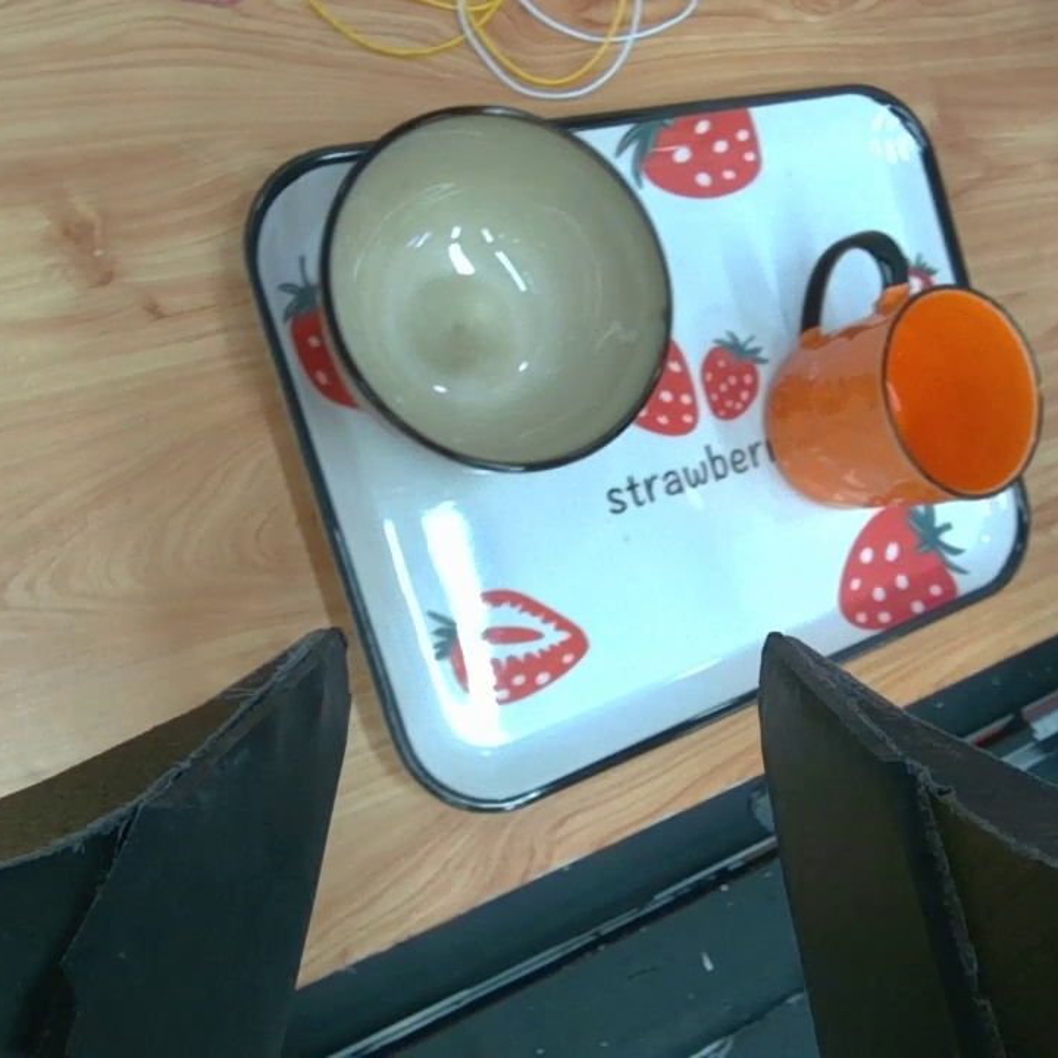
The strawberry tray lies at roughly 16.0 inches from the camera.
The estimated width of the orange mug is 4.3 inches.
The range from the camera to the orange mug is 15.8 inches.
The bowl is at a depth of 15.1 inches.
